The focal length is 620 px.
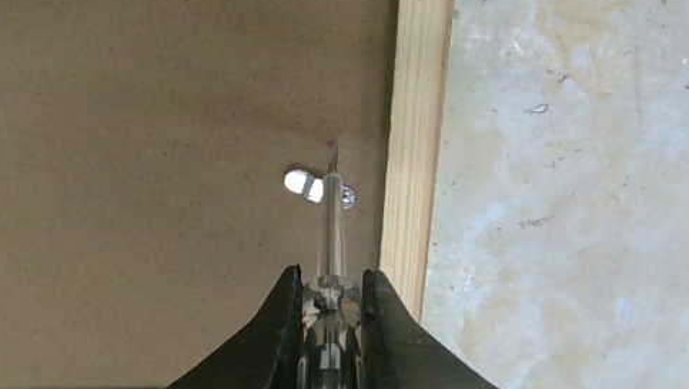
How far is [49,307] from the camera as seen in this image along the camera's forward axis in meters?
0.220

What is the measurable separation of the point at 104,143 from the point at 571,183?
0.153 meters

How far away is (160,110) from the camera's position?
19.2cm

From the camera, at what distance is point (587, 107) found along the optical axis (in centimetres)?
19.6

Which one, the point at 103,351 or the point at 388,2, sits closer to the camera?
the point at 388,2

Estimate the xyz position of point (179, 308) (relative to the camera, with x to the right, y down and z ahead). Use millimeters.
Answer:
(-59, 41, 217)

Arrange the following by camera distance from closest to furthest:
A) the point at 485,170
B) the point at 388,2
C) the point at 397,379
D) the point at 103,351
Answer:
1. the point at 397,379
2. the point at 388,2
3. the point at 485,170
4. the point at 103,351

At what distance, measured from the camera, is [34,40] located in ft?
0.611

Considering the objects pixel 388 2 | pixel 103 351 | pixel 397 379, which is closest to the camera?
pixel 397 379

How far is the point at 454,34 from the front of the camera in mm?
191

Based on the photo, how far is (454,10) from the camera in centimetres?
18.8

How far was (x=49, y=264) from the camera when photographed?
0.701 ft

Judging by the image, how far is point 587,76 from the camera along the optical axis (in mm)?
193

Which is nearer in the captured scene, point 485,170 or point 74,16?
point 74,16

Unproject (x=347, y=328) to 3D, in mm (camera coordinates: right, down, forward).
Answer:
(0, 25, 115)

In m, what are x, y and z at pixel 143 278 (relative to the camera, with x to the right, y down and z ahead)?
(-0.070, 0.029, 0.214)

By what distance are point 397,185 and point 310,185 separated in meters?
0.028

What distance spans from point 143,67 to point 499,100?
4.39 inches

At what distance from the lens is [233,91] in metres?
0.189

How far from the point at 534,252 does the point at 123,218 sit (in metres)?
0.141

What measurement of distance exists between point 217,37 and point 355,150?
5.4 cm

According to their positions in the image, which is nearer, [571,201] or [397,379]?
[397,379]

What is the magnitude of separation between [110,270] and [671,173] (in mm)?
192
